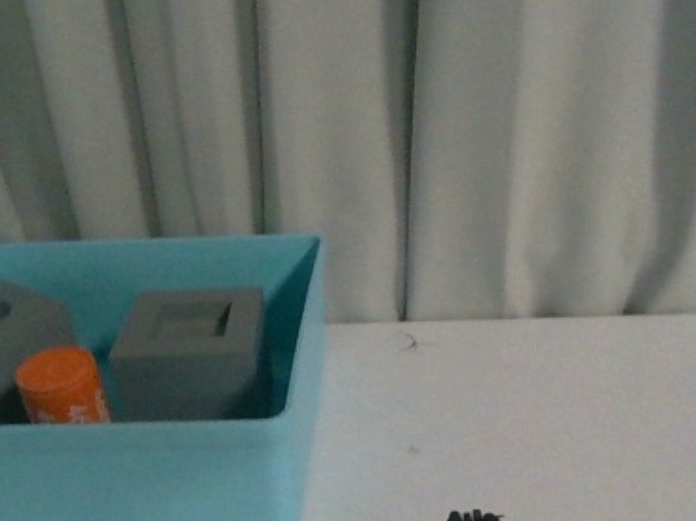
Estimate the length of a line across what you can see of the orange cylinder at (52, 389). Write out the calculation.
Physical size ≈ 4.5 cm
Opposite edges: (21, 396), (99, 380)
Apparent size = √((99 - 21)² + (396 - 380)²) = 80 px
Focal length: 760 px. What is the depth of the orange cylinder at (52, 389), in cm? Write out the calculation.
Distance = focal length × physical size / apparent size = 760 × 4.5 / 80 = 42.8 cm
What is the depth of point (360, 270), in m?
0.64
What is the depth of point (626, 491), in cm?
48.0
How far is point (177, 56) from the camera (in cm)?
52.1
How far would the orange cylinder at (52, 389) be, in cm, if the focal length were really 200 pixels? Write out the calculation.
Distance = focal length × physical size / apparent size = 200 × 4.5 / 80 = 11.2 cm
